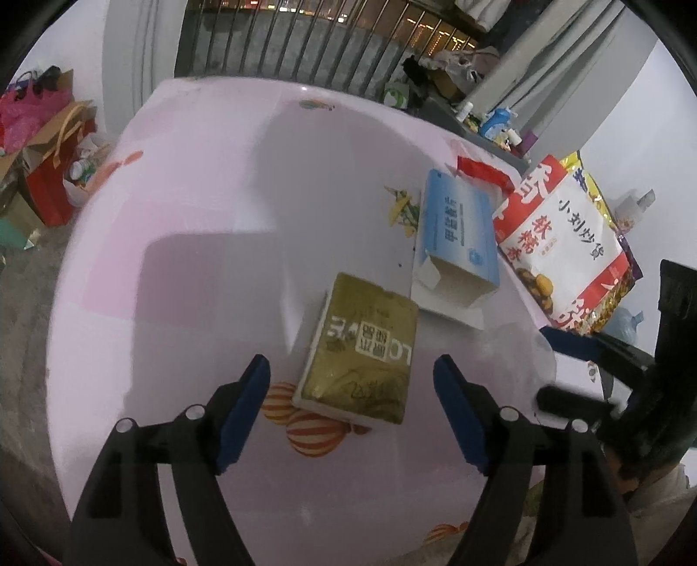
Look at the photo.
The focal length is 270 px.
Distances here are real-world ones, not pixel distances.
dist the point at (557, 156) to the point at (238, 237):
161.0 centimetres
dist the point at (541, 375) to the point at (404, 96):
223.8 centimetres
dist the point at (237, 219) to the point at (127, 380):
13.2 centimetres
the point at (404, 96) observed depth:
168.7 centimetres
